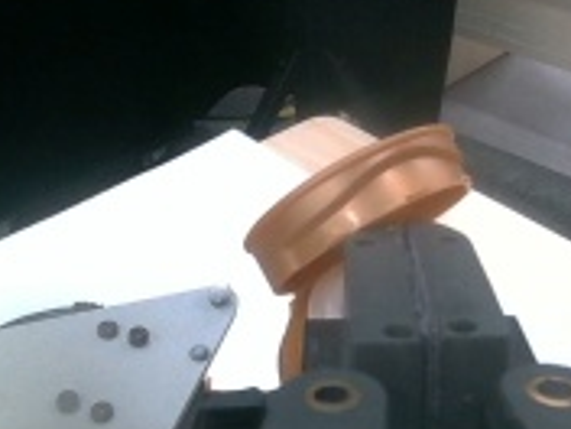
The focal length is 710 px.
which one is more distant the surface at (72, 336) or the surface at (494, 157)
I'd go with the surface at (494, 157).
Under 8 centimetres from the camera, the cap at (358, 209)?
No
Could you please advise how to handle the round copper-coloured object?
Please grip it gently by its rim so that it doesn't bend or slip.
Which is farther out, the surface at (235, 336) or the surface at (37, 76)?
The surface at (37, 76) is the more distant one.
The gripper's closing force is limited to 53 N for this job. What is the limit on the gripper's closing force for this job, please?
53 N
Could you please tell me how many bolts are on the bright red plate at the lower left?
The plate at the lower left is actually silver-grey rather than red, and five bolt or screw heads are visible on it.
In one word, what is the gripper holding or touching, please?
Lid
Estimate the extra distance from the camera to the surface at (144, 69) compared with the surface at (520, 219). I need it in cm.
The surface at (144, 69) sits 56.4 centimetres further back.
